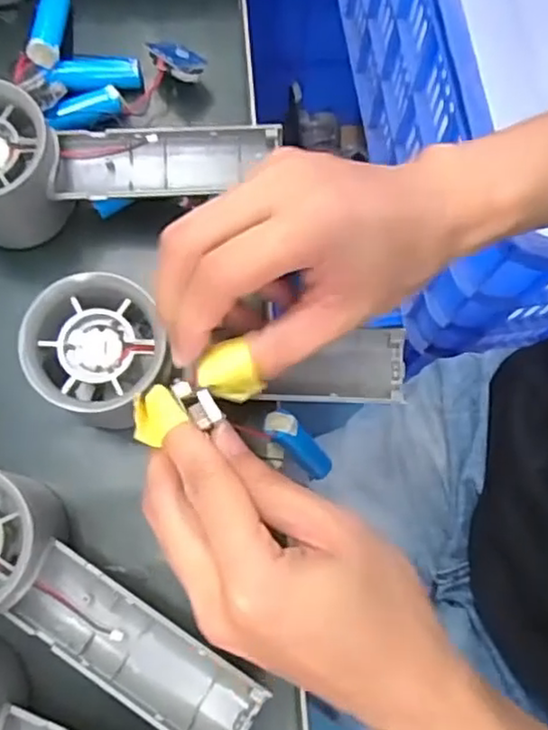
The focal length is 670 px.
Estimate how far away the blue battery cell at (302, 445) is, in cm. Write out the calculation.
Edge pixels: (268, 413), (325, 477)
Real size ≈ 4.0 cm
Size in the image = √((325 − 268)² + (477 − 413)²) = 86 px
Depth = focal length × real size / size in the image = 670 × 4.0 / 86 = 31.2 cm
